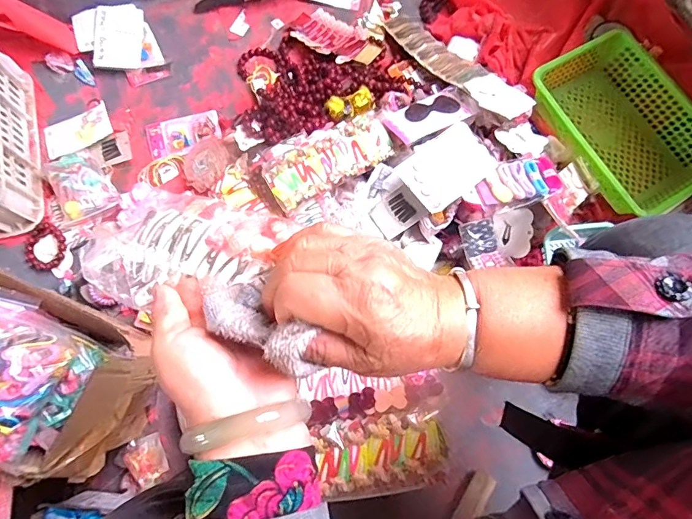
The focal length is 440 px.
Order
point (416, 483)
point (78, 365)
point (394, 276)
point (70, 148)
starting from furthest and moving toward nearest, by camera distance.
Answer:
point (70, 148)
point (416, 483)
point (78, 365)
point (394, 276)

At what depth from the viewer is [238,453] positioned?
23.7 centimetres

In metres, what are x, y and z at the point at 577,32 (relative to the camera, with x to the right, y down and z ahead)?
(0.495, -0.484, 0.950)

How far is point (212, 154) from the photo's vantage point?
82.9 centimetres

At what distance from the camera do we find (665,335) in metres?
0.245

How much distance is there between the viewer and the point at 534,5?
38.29 inches

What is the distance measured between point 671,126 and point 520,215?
41.8cm

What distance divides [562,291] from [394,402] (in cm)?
39.7

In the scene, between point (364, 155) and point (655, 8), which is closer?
point (364, 155)

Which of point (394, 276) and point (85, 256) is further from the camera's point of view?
point (85, 256)

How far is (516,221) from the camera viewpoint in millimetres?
732

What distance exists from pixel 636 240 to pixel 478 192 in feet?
1.218

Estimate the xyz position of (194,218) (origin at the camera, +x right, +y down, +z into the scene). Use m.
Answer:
(-0.115, -0.032, 0.338)

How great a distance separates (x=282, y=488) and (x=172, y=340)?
10.3 cm

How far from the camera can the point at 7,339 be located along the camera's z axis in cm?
46.4

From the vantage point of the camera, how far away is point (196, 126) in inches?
34.16

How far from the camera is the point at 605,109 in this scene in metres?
0.902

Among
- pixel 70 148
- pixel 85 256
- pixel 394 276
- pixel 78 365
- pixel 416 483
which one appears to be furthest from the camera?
pixel 70 148

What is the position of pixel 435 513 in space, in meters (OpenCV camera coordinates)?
(0.140, 0.400, 0.699)

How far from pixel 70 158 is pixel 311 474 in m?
0.784

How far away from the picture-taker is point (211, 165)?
822 mm

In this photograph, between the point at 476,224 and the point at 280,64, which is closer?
the point at 476,224

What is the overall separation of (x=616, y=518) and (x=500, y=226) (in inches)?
21.92
